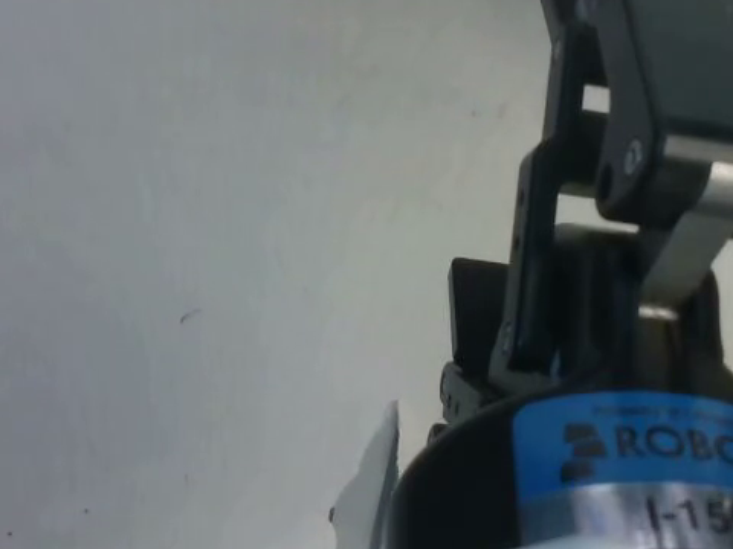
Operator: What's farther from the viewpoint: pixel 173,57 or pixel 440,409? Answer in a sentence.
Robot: Of pixel 173,57 and pixel 440,409, the camera is farther from pixel 440,409.
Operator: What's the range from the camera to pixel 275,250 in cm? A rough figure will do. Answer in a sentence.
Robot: Relative to the camera, pixel 275,250 sits at a depth of 60 cm.
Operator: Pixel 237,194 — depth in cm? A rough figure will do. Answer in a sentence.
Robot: The image puts pixel 237,194 at a depth of 59 cm.
